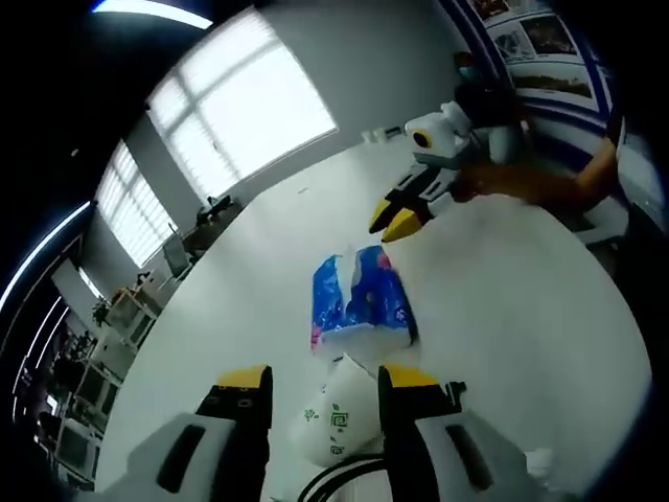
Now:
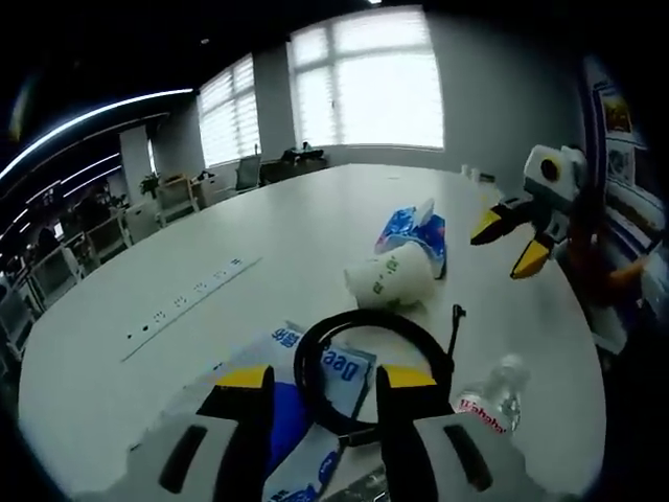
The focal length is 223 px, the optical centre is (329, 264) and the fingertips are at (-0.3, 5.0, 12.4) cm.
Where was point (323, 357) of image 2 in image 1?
out of view
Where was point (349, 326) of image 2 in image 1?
[330, 493]
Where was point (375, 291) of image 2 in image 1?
[336, 453]
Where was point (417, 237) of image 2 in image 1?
[356, 322]
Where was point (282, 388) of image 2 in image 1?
out of view
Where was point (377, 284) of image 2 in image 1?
[335, 447]
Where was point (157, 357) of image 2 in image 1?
out of view
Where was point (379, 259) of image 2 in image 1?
[324, 414]
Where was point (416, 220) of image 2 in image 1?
[344, 287]
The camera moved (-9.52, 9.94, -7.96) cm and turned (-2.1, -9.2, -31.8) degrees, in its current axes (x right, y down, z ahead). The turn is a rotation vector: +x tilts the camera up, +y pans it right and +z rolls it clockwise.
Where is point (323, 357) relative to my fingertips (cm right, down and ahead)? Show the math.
Same point in image 1: out of view, so can't triangulate
Depth by eye ≈ 17.2 cm
Right of the camera ≈ -0.5 cm
Down from the camera ≈ 7.6 cm
From the fingertips = (right, down, depth) − fingertips = (-0.5, 7.6, 17.2) − (-0.3, 5.0, 12.4) = (-0.2, 2.6, 4.8) cm
Between the fingers? no
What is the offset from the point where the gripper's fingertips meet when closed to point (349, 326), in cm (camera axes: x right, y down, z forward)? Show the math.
Same point in image 1: (330, 493)
Lens distortion: too large to triangulate
Depth by eye ≈ 20.2 cm
Right of the camera ≈ 1.8 cm
Down from the camera ≈ 5.8 cm
From the fingertips = (right, down, depth) − fingertips = (1.8, 5.8, 20.2) − (-0.3, 5.0, 12.4) = (2.1, 0.8, 7.8) cm
Between the fingers? no
